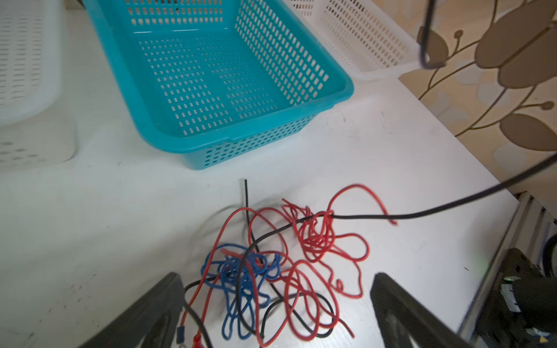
The vertical component of the teal basket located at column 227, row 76's offset from the gripper axis, in the wrist image, is 76 mm up.
In the left-right direction, the teal basket is displaced from the claw by 92 mm left.
Ignoring sideways offset, the teal basket is ahead of the fingertips along the gripper's pointing direction by 326 mm.
